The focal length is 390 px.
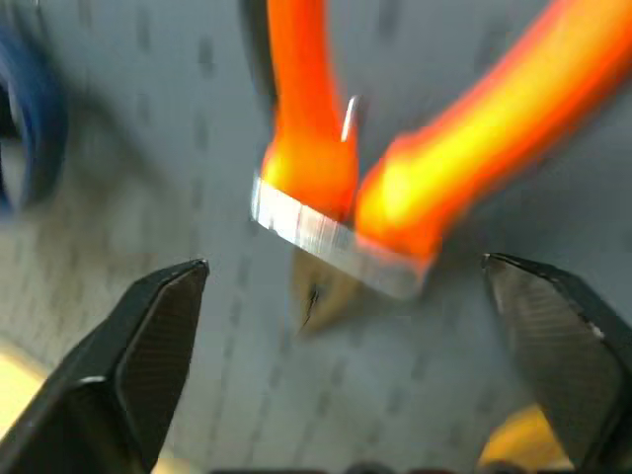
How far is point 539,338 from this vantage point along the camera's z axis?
0.08m

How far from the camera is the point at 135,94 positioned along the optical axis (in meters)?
0.13

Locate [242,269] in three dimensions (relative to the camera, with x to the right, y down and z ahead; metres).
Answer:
(-0.025, 0.012, 0.143)

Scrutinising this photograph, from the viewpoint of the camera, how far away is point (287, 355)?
15.9 cm

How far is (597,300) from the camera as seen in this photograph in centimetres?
7.3

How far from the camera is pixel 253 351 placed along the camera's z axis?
16.7cm

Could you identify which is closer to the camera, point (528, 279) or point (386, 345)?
point (528, 279)

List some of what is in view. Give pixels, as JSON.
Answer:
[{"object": "pliers", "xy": [395, 168]}, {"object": "small metal hook", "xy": [332, 242]}]

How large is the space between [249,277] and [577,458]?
0.349 ft

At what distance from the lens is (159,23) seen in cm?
11.2

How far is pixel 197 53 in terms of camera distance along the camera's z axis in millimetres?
111

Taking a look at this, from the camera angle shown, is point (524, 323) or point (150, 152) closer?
point (524, 323)

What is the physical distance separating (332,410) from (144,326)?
12.1cm

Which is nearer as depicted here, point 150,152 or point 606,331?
point 606,331

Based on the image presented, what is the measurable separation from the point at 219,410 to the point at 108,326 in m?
0.15

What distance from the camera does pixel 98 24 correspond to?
120 millimetres

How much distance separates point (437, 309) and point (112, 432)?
0.09 m

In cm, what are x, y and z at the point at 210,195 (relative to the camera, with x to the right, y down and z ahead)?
(-3.4, -1.4, 13.3)
